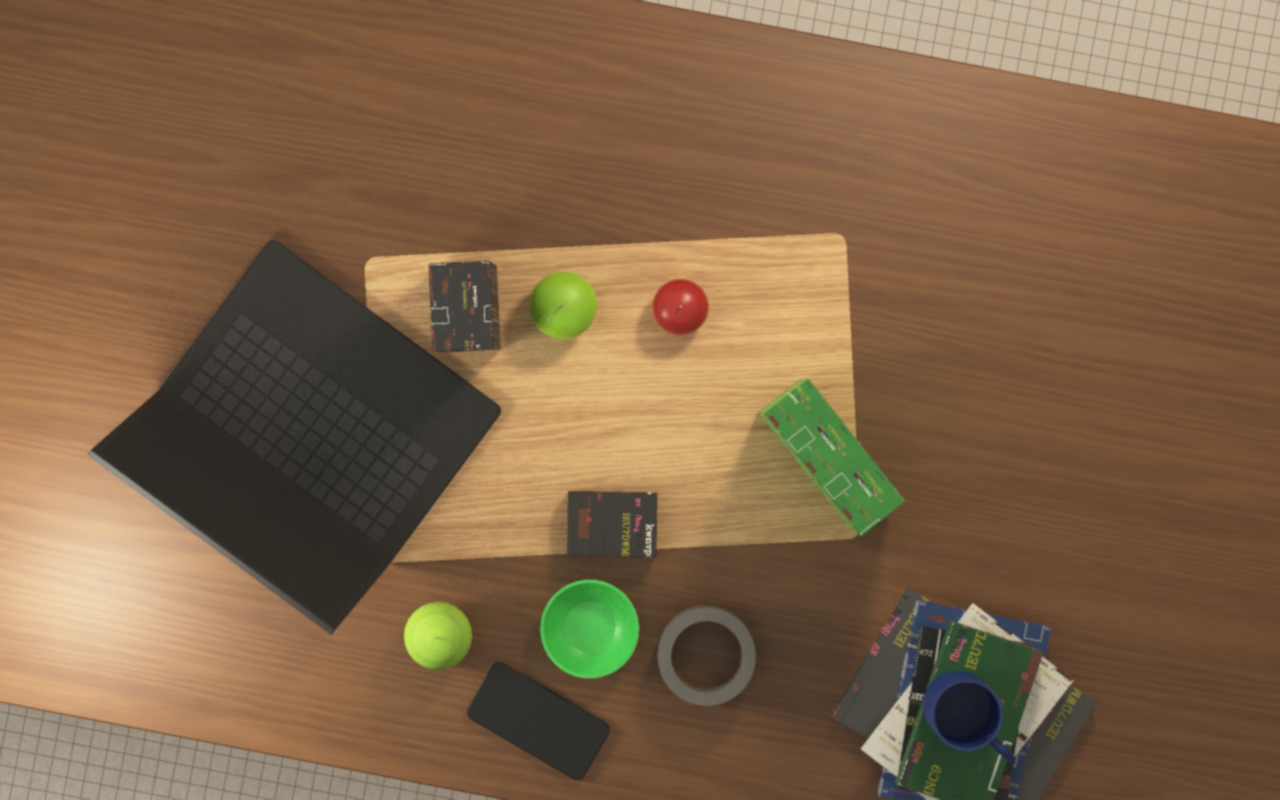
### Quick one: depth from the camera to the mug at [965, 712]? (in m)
About 3.68 m.

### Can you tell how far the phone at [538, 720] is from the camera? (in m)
The depth is 3.78 m.

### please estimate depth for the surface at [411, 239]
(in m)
Its depth is about 3.79 m.

